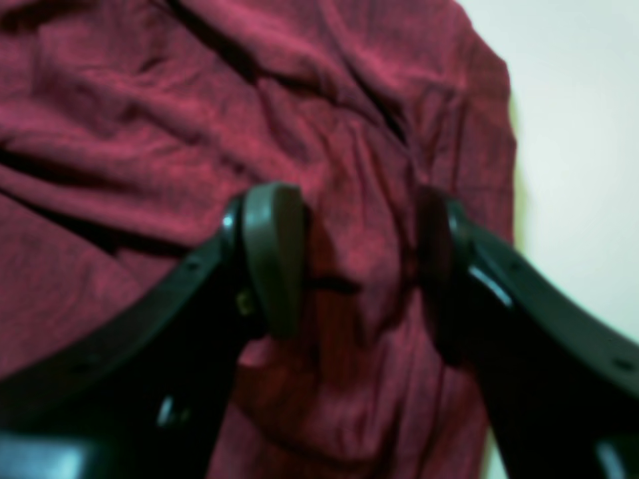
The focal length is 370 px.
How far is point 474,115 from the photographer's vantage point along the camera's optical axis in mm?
118

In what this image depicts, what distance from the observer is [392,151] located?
12.3 centimetres

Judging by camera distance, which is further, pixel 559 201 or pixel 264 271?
pixel 559 201

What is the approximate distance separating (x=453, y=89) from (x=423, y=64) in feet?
0.048

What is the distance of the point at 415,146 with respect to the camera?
0.390 ft

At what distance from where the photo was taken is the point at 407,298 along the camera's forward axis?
11.5 cm

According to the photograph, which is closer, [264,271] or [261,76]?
[264,271]

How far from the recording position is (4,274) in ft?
0.423

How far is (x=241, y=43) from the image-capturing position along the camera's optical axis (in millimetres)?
130

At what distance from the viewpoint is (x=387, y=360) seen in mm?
113

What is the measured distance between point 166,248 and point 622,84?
18.1cm

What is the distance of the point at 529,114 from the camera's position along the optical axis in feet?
0.439

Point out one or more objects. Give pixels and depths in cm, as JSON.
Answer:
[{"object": "t-shirt", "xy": [363, 266], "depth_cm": 11.3}]

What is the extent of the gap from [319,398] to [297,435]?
1.2 centimetres

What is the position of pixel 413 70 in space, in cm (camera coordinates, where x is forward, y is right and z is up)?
(12.2, 3.2, 5.8)

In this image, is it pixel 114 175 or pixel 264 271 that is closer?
pixel 264 271

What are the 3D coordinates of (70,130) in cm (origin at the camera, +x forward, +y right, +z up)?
(13.6, -8.6, 3.8)
